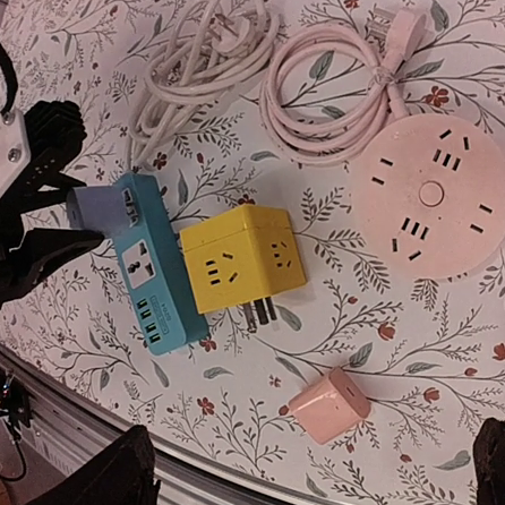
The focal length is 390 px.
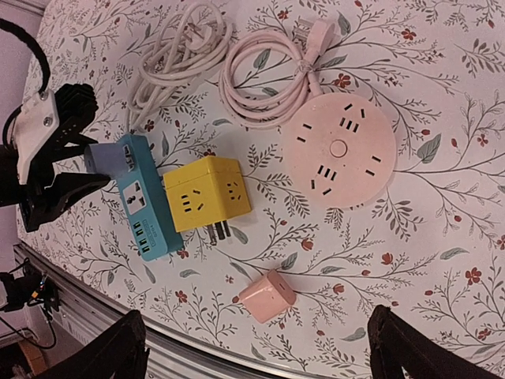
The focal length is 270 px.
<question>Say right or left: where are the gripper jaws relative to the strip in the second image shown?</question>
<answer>Right.</answer>
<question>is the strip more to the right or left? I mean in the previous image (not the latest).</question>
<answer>Left.</answer>
